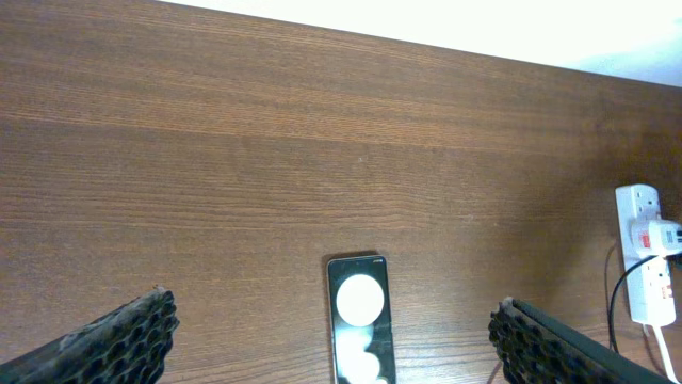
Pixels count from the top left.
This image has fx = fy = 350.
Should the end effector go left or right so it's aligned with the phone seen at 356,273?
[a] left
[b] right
b
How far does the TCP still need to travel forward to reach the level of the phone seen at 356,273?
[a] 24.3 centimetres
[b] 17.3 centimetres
a
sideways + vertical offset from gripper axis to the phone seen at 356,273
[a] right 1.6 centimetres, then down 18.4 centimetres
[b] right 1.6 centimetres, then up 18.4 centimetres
a
